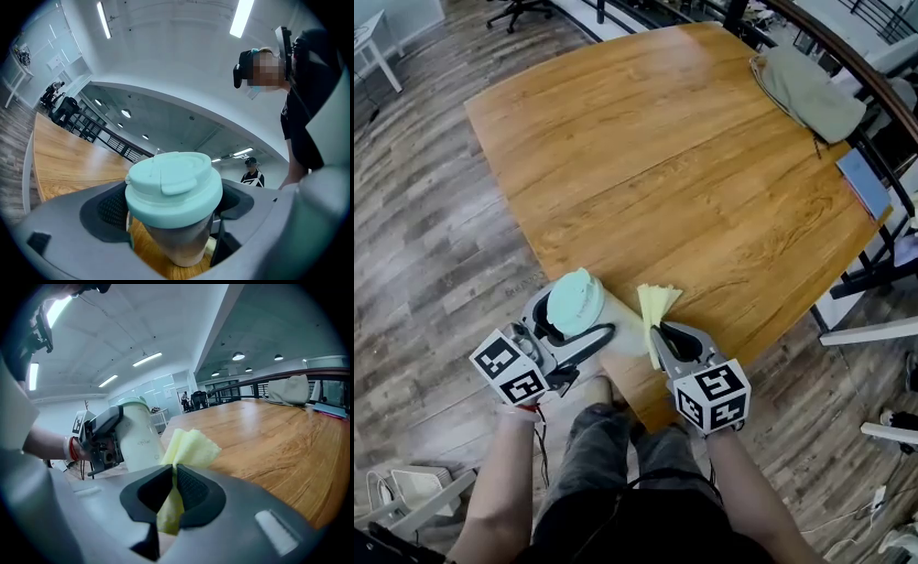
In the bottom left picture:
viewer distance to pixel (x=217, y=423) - 14.8 inches
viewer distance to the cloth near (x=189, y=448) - 4.4 inches
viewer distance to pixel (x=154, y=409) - 120.0 inches
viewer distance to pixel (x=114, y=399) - 165.8 inches
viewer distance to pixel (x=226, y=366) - 173.5 inches
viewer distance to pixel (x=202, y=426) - 15.8 inches
